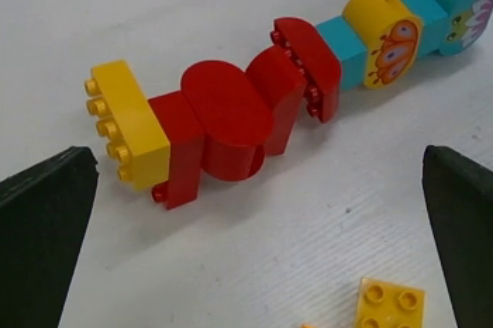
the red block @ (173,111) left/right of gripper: left
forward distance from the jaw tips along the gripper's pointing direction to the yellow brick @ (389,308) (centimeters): 0.5
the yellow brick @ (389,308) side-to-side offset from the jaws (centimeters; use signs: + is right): 6.0
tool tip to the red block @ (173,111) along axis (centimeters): 9.0
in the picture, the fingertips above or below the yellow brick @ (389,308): above
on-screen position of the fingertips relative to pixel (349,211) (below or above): above
